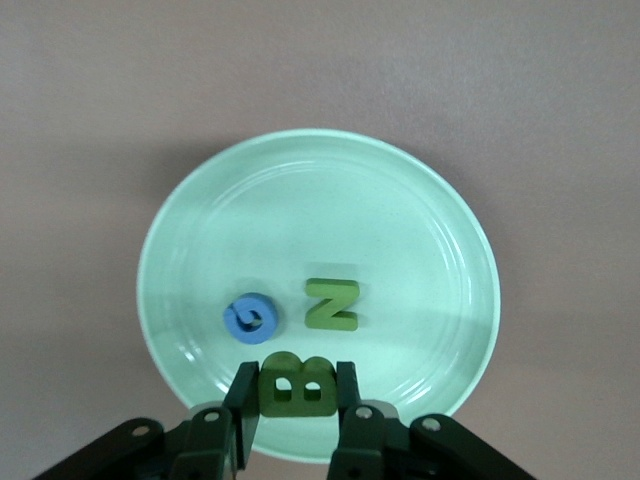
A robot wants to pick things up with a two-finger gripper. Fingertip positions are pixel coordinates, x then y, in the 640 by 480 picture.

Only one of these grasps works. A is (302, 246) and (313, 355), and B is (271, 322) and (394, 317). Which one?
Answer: A

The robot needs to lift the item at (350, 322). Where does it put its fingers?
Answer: [[288, 300], [375, 305]]

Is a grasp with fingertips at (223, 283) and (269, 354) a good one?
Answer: Yes

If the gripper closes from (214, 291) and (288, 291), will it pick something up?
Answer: No

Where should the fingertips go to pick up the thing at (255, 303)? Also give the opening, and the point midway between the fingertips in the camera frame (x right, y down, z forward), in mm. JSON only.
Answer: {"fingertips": [[227, 274], [275, 357]], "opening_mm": 61, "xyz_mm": [-43, 46, 236]}

